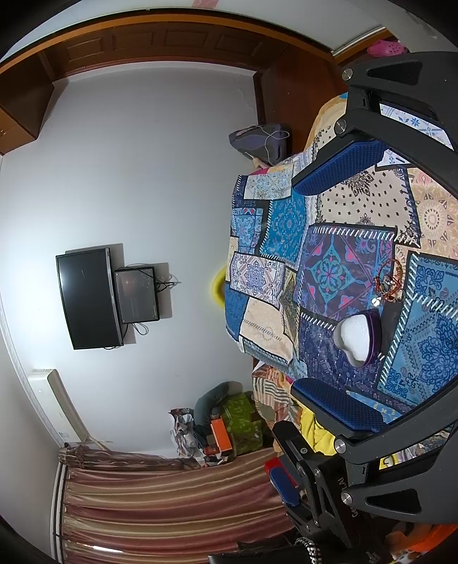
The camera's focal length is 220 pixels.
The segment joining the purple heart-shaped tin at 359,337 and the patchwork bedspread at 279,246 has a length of 0.48 metres.
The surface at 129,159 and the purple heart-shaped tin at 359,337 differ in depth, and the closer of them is the purple heart-shaped tin at 359,337.
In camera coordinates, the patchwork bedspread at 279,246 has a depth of 0.75 metres.
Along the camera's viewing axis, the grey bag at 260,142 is 1.28 metres out.
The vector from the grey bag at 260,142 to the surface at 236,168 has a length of 0.33 metres.
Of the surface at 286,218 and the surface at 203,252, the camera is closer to the surface at 286,218.
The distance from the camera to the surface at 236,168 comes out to 1.54 metres.
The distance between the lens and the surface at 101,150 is 1.16 metres.
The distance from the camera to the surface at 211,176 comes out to 1.49 metres.
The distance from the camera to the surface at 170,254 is 1.52 metres.
